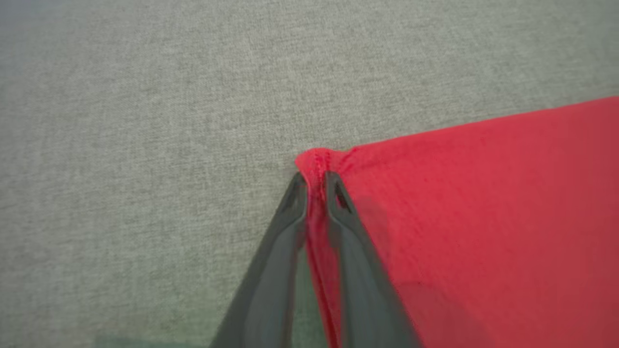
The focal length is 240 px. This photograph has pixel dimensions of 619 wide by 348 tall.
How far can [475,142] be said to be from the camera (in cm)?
10.0

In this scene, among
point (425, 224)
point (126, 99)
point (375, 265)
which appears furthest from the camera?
point (126, 99)

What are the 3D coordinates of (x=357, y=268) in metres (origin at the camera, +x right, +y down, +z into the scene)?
(0.013, 0.028, 0.065)

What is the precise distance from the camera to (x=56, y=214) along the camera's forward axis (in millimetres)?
95

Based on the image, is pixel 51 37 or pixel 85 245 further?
pixel 51 37

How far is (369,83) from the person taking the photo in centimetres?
11.0

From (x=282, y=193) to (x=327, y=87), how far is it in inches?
2.10

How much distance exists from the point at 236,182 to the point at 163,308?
0.053 m

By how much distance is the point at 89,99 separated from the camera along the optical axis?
0.366 feet

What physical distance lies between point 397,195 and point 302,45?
85 millimetres

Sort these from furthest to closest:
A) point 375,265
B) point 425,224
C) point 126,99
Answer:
point 126,99
point 425,224
point 375,265

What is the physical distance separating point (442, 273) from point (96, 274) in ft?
0.431

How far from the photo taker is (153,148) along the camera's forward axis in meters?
0.103

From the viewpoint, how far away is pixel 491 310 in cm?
8.0

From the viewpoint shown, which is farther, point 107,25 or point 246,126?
point 107,25

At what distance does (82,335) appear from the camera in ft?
0.272

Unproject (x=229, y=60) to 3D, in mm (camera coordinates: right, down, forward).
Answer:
(-39, -53, 116)

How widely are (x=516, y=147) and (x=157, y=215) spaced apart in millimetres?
153

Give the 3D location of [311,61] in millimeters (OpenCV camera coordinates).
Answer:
(1, -51, 115)

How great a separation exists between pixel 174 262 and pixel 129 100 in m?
0.080

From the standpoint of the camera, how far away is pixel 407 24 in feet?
0.398

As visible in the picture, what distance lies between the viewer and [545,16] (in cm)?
12.3

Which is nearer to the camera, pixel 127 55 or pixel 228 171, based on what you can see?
pixel 228 171
